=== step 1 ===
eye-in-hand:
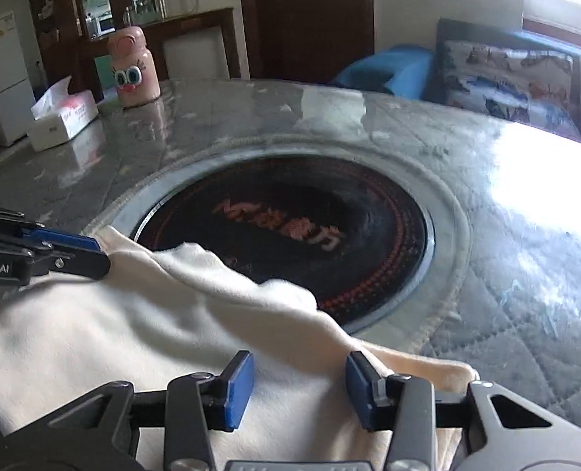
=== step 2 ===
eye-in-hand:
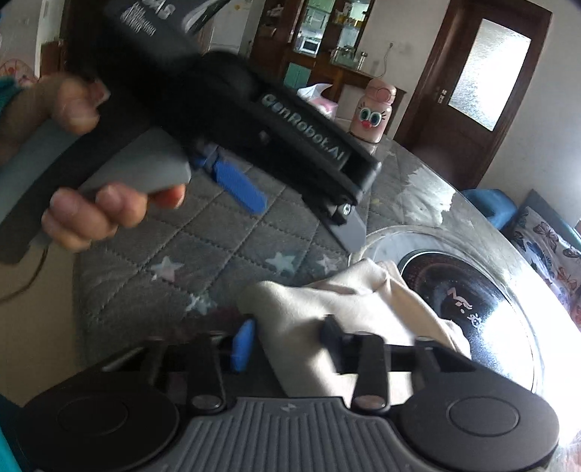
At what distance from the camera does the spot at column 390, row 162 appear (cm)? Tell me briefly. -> Looks like 53.5 cm.
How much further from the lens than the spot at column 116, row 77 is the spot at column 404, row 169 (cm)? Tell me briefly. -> The spot at column 404, row 169 sits 44.9 cm further back.
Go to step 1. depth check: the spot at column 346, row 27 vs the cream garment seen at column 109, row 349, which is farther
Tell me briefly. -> The spot at column 346, row 27 is further.
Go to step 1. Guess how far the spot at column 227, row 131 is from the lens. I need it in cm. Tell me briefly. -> It's about 44.0 cm away.
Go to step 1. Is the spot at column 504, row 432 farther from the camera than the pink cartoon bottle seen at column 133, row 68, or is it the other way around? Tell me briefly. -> That would be the pink cartoon bottle seen at column 133, row 68.
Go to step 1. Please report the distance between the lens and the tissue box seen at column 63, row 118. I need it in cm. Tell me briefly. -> The depth is 50.0 cm.
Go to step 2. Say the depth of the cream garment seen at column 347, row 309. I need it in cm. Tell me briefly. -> Close to 16.2 cm.
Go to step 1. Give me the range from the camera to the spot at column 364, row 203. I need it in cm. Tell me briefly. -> Maybe 29.5 cm.
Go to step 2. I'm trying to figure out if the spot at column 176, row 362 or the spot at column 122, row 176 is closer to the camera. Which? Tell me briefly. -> The spot at column 176, row 362 is nearer the lens.
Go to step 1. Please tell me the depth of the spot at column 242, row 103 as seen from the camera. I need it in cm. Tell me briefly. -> I'd estimate 52.9 cm.
